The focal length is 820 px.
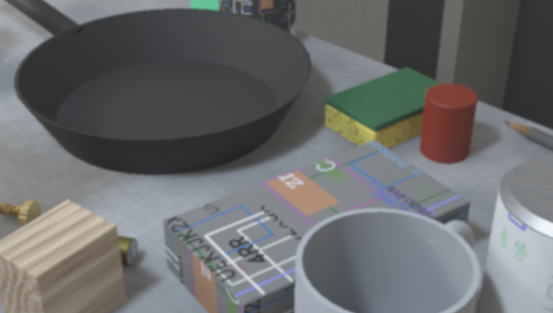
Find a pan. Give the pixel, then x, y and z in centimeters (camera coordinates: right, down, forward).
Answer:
[153,82], at (-11.0, -6.6, 73.1)

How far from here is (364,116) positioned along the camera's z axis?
63.1cm

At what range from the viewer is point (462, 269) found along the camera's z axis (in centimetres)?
41.3

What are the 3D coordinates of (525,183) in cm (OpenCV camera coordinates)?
(12.1, 1.3, 40.5)

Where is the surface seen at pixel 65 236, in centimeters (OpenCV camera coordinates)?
(-11.8, 4.5, 45.4)

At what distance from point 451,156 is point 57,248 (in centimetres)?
30.9

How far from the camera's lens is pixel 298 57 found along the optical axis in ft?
2.27

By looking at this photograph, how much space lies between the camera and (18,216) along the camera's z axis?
553 mm

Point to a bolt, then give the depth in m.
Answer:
(15, 212), 0.552 m

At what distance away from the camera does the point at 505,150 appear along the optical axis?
2.100ft

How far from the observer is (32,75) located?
0.68m

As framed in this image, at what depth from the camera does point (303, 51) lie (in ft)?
2.26

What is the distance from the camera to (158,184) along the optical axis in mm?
600
